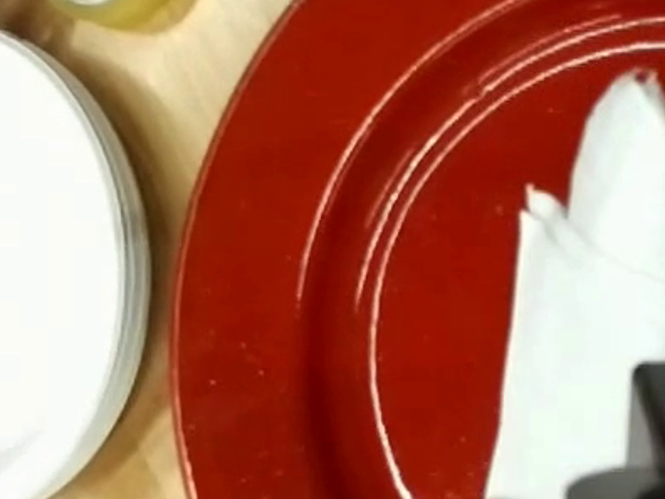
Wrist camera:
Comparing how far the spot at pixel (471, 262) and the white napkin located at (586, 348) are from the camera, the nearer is the white napkin located at (586, 348).
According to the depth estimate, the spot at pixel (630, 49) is 293 mm from the camera.
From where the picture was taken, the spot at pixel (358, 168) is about 329 mm away.
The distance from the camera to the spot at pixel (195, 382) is 344 mm.
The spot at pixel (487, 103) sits 315 mm from the camera.
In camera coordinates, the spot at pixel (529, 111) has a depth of 309 mm.
